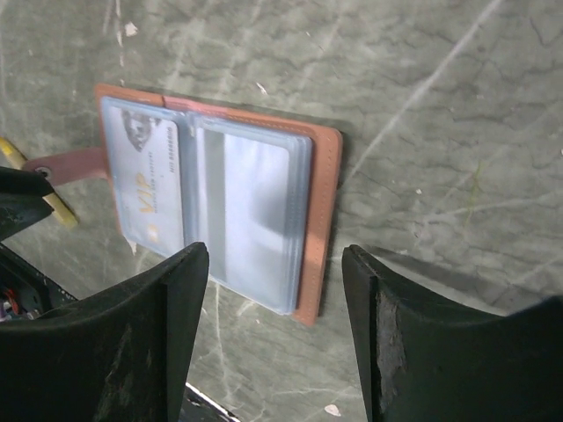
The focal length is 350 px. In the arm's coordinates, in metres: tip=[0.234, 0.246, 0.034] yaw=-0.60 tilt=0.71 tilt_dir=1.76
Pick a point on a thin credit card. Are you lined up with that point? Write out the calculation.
Thin credit card: pixel (142, 132)
Where the gripper would land, going straight down: (301, 231)
Offset right in the image ≈ -0.103 m
Offset up in the image ≈ 0.037 m
Image right, in the arm's axes = (cos(yaw), sin(yaw)) = (cos(-0.60), sin(-0.60)) = (0.825, -0.565)
Image up, in the arm's axes = (-sin(yaw), cos(yaw)) = (0.565, 0.825)
Move = offset right · image right + offset up · image up = -0.103 · (0.825, -0.565) + 0.037 · (0.565, 0.825) = (-0.064, 0.089) m
New position = tip + move = (0.234, 0.246) + (-0.064, 0.089) = (0.170, 0.335) m
Length of the move = √((-0.064)² + 0.089²) = 0.110 m
Lined up (within 0.02 m)? 0.110 ≥ 0.02, so no
